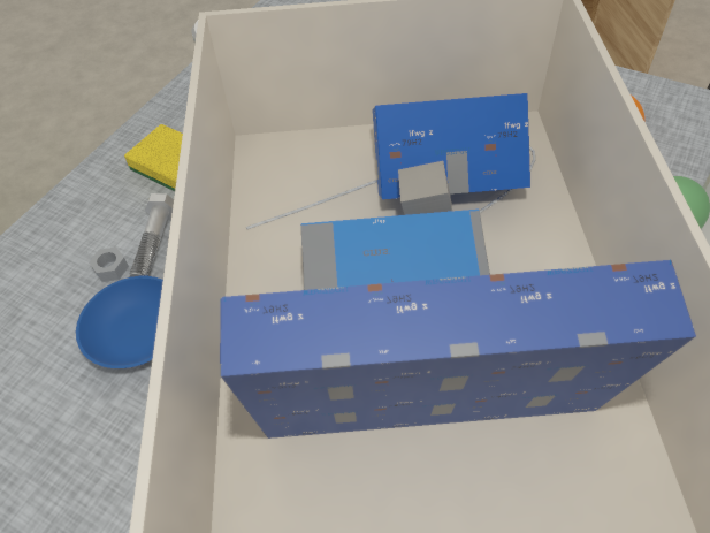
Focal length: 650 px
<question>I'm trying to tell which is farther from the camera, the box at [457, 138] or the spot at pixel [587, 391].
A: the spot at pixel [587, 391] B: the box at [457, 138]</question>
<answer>B</answer>
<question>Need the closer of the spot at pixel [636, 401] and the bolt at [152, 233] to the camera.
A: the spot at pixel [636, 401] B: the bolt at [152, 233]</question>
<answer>A</answer>
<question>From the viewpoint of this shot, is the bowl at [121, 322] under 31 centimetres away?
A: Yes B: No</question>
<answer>B</answer>
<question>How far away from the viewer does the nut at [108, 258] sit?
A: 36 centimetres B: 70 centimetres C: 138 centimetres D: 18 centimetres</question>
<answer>B</answer>
